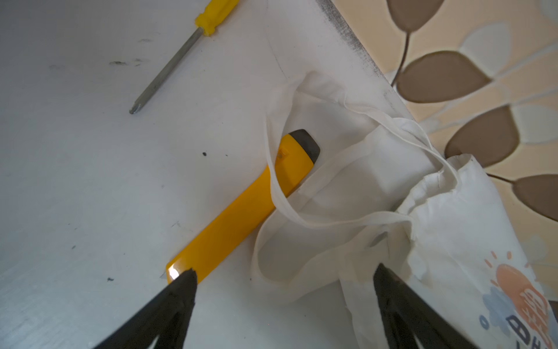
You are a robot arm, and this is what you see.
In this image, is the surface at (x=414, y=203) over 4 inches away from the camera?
Yes.
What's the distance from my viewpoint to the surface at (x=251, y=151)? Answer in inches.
Roughly 7.2 inches.
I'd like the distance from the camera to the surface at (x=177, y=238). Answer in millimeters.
Roughly 144 millimeters.
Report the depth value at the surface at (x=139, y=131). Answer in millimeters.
Roughly 150 millimeters.
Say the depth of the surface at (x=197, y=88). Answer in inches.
Roughly 7.0 inches.
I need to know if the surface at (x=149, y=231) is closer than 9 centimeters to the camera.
No.
